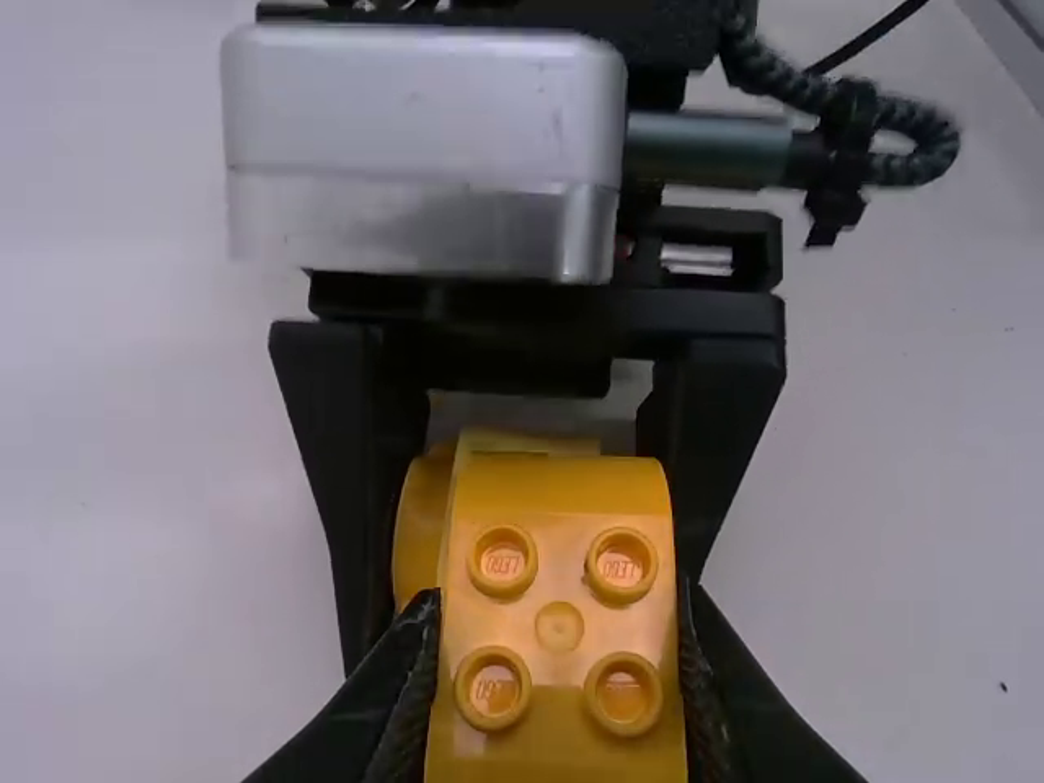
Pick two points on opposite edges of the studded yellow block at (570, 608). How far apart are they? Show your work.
True size ~ 3.1 cm
Edges: (444, 616), (674, 603)
Size in pixels = sqrt((674 - 444)**2 + (616 - 603)**2) = 230 px
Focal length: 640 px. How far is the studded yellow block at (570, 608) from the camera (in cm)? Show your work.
Depth = focal length * true size / size in pixels = 640 * 3.1 / 230 = 8.6 cm
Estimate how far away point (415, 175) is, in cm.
7.1
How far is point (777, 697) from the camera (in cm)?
6.4
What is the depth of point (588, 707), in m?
0.08
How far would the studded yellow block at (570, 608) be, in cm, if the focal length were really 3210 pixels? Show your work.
Depth = focal length * true size / size in pixels = 3210 * 3.1 / 230 = 43.3 cm
